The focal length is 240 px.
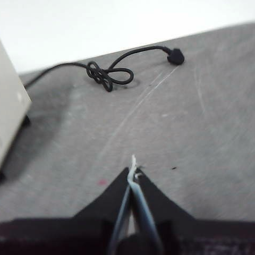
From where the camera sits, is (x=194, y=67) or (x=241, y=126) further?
(x=194, y=67)

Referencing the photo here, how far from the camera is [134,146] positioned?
13.22 inches

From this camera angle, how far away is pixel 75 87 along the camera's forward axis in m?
0.559

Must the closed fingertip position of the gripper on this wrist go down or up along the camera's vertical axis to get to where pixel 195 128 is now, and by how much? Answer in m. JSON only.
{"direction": "up", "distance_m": 0.024}

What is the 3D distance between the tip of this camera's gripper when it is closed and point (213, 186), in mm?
151

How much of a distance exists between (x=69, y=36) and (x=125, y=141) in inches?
18.28

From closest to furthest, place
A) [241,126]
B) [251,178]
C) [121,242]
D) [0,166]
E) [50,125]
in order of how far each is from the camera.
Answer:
1. [121,242]
2. [251,178]
3. [241,126]
4. [0,166]
5. [50,125]

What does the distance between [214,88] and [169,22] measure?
34.9cm

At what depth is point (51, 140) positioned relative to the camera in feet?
1.292

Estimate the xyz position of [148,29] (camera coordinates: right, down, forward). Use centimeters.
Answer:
(6.0, -28.0, 68.7)

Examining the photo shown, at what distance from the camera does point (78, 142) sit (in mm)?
373

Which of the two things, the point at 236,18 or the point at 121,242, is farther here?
the point at 236,18

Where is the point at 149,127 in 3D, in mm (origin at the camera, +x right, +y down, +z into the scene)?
(34, 0, 365)

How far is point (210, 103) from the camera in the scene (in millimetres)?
380

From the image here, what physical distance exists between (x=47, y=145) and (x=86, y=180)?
0.393ft

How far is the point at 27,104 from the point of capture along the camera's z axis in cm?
45.1

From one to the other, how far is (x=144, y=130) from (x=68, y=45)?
0.459 metres

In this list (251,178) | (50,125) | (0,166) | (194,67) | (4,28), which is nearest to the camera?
(251,178)

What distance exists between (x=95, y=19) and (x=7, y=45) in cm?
26.0

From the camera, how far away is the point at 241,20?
685 mm

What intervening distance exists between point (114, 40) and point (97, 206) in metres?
0.675

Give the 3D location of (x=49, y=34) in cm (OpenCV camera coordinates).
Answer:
(-21.9, -26.0, 67.7)

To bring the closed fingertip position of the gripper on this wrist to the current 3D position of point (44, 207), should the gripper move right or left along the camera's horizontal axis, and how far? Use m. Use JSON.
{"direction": "left", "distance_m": 0.098}

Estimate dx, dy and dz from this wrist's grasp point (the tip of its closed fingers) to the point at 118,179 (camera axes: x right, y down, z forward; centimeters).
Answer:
(-0.7, -0.2, -2.4)

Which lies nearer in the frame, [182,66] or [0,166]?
[0,166]

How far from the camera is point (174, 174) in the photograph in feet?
0.905

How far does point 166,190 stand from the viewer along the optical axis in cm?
26.1
